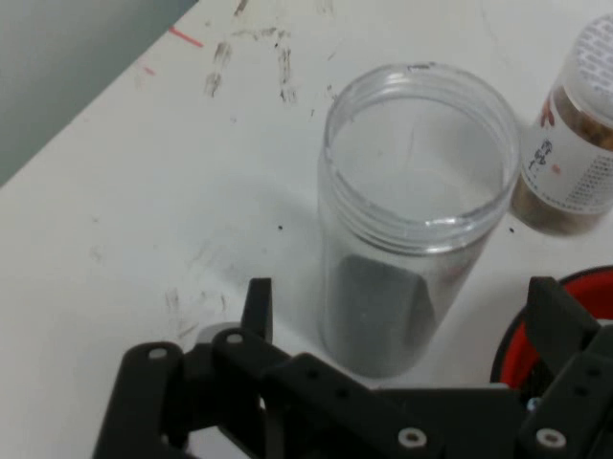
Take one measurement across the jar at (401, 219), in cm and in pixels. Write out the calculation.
Actual size ≈ 5.9 cm
Endpoints: (320, 219), (498, 219)
Size in the image = 498 - 320 = 178 px
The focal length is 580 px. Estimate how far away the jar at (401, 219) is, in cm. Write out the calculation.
Depth = focal length · actual size / size in the image = 580 · 5.9 / 178 = 19.2 cm
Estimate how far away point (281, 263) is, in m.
0.353
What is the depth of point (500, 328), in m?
0.333
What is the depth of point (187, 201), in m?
0.375
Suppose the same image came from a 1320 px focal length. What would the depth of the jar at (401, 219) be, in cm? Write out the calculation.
Depth = focal length · actual size / size in the image = 1320 · 5.9 / 178 = 43.8 cm
